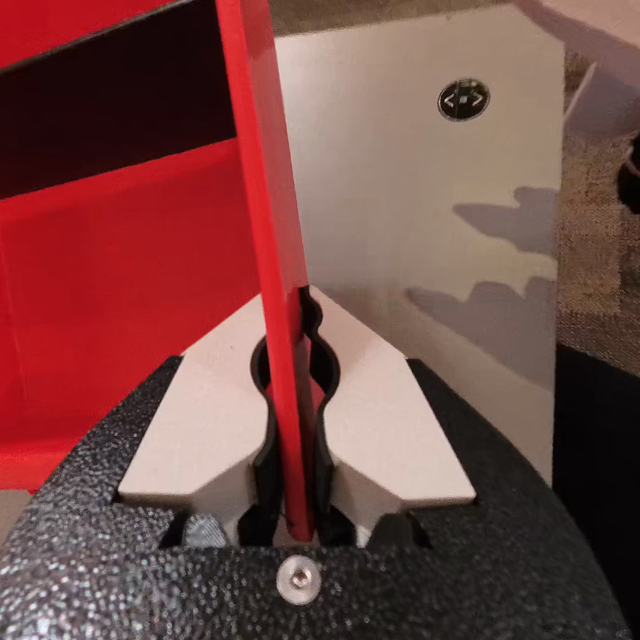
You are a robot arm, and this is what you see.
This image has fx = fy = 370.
Operator: Looking at this photo, what's the depth of the spot at pixel 224,197?
Robot: 19.1 cm
Operator: Is the spot at pixel 102,360 nearer than 10 cm to the camera or not?
Robot: no
Operator: Which is closer to the camera if you compare the spot at pixel 38,117 and the spot at pixel 629,557?
Robot: the spot at pixel 38,117
Operator: Camera distance of the spot at pixel 245,637?
Robot: 4.3 cm
Operator: Does the spot at pixel 591,383 sit beyond the 20 cm mark from the camera?
Robot: yes
Operator: Compute the depth of the spot at pixel 327,109 in camera coordinates.
Robot: 30.2 cm
Operator: Measure how far the spot at pixel 327,109 and the spot at pixel 629,557 are from each other.
Robot: 40.8 cm
